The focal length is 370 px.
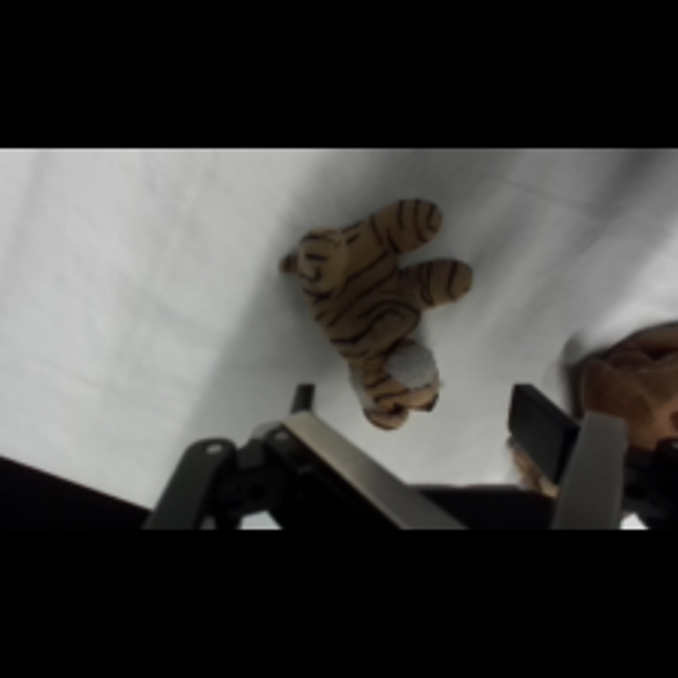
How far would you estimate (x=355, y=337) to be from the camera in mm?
212

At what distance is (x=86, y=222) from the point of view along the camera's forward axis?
0.240 meters

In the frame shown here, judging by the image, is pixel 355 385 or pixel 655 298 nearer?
pixel 355 385

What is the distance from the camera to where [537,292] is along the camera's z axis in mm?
263

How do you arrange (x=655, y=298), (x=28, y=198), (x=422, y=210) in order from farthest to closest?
(x=655, y=298)
(x=28, y=198)
(x=422, y=210)

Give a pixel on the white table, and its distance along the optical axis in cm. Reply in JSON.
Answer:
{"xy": [137, 289], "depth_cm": 25.4}

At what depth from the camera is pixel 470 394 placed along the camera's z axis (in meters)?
0.286

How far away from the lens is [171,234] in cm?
24.4

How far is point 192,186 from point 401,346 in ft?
0.552

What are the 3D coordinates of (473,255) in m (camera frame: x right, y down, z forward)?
(0.093, -0.061, 0.254)

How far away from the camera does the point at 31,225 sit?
24.0cm

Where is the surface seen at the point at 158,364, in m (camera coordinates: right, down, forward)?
(-0.134, 0.016, 0.271)

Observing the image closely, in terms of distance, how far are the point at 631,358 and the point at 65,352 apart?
1.304 feet

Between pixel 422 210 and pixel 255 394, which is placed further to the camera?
pixel 255 394

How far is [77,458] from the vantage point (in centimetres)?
29.2

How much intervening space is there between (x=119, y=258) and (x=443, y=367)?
24.2 centimetres

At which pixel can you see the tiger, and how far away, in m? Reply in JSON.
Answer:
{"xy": [379, 310], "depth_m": 0.212}

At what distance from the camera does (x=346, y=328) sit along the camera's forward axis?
0.697 ft

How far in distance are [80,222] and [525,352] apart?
12.76 inches
